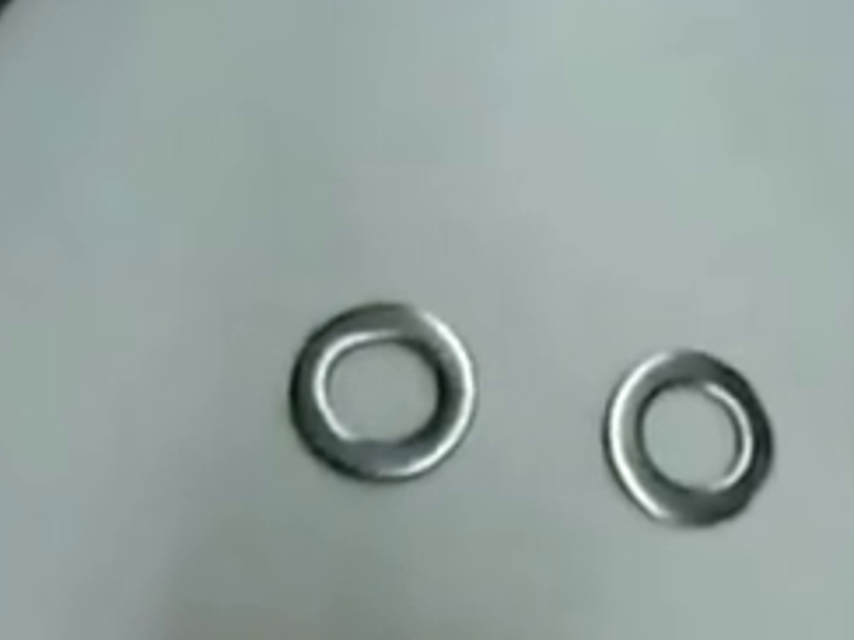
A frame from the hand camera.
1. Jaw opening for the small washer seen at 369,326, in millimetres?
It measures about 35 mm.
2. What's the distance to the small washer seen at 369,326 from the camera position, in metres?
Looks like 0.145 m.
